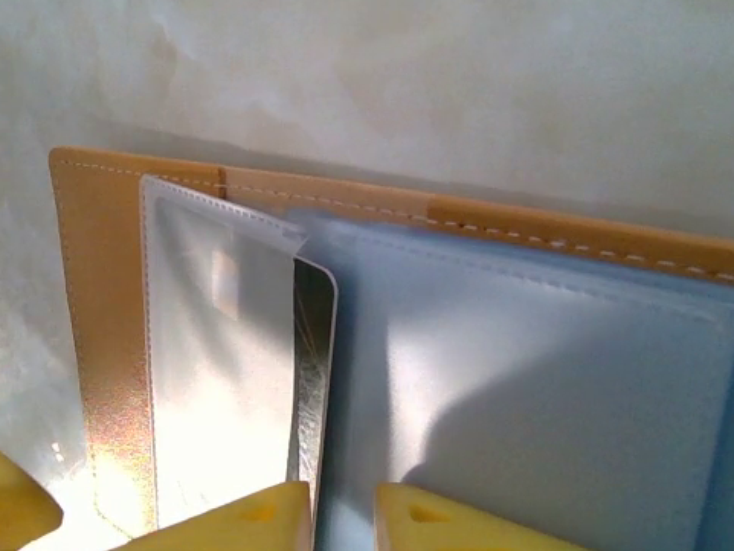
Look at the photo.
What depth does the camera see the point at (273, 489) at? Tell me briefly. Answer: The depth is 0.084 metres.
I'd like to know which is nearer the camera: the point at (203, 469) or the point at (702, 438). Tell me briefly. Answer: That's the point at (702, 438).
Please report the distance between the lens and the point at (690, 122). Tell me briefly. Answer: It's 0.066 metres away.
